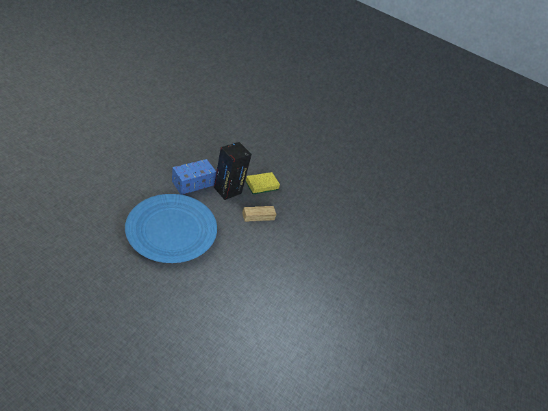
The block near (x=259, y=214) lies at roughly 1170 millimetres from the camera.
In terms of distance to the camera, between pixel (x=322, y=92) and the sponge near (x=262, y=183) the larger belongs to pixel (x=322, y=92).
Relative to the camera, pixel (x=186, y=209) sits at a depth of 1137 millimetres.
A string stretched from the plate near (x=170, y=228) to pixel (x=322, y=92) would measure 1265 millimetres.
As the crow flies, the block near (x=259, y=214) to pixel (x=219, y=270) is 245 millimetres.
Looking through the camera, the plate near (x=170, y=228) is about 1077 millimetres away.
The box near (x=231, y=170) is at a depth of 1120 millimetres.
